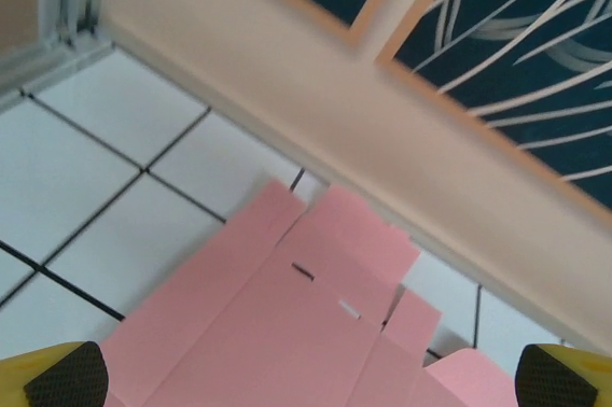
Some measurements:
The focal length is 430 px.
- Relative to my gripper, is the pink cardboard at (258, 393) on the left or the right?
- Left
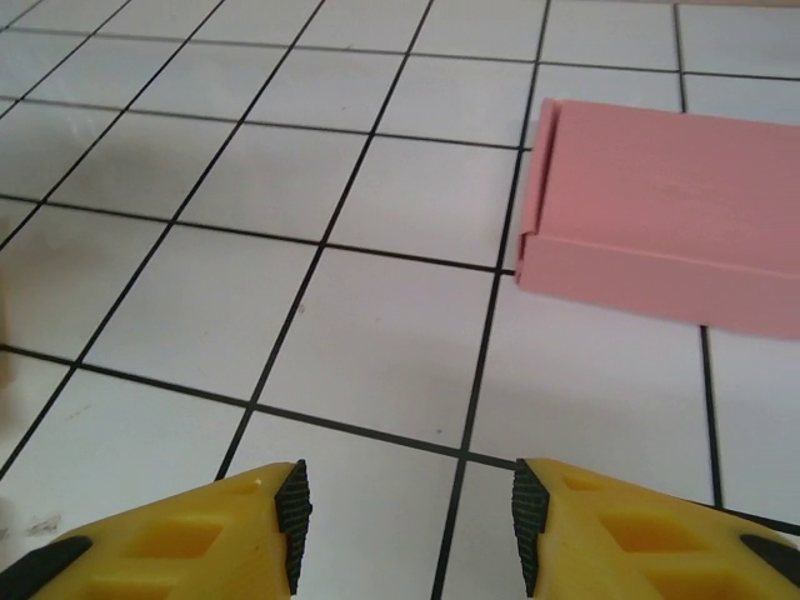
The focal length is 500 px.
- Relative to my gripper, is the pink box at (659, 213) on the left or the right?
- Right
